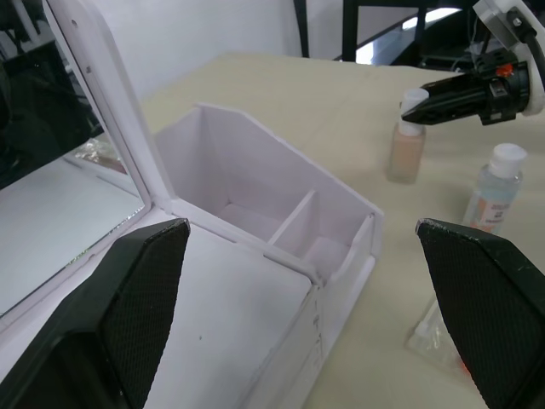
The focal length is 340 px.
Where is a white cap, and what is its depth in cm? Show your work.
Pixel: (507, 157)
Edges: (499, 176), (514, 144)
Size in pixels = sqrt((514 - 499)^2 + (176 - 144)^2) = 35 px
Real size: about 2.9 cm
Distance = focal length * real size / size in pixels = 340 * 2.9 / 35 = 28.2 cm
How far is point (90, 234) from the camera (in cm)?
21.6
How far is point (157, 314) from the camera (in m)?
0.075
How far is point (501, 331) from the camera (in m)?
0.067
